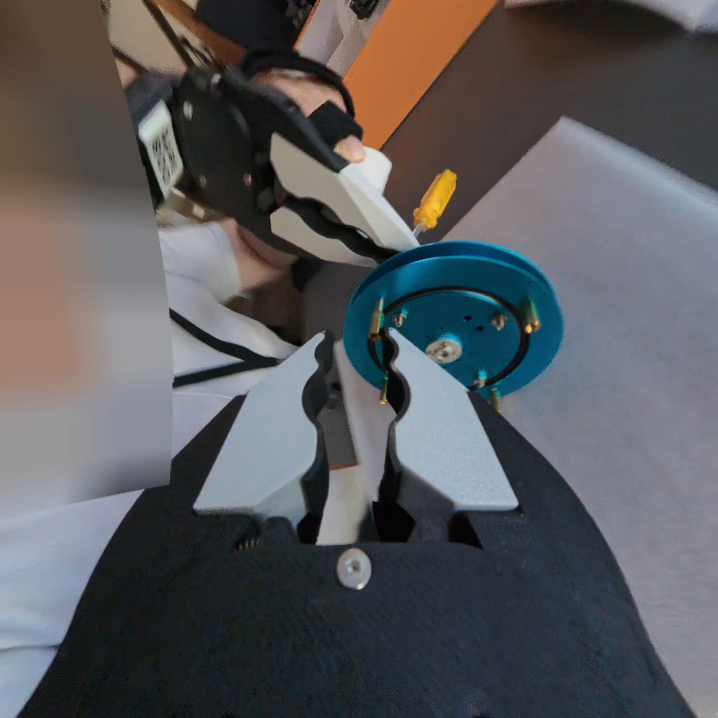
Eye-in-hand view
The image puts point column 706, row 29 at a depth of 17.0 cm.
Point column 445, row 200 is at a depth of 21.9 cm.
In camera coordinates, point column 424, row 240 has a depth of 30.0 cm.
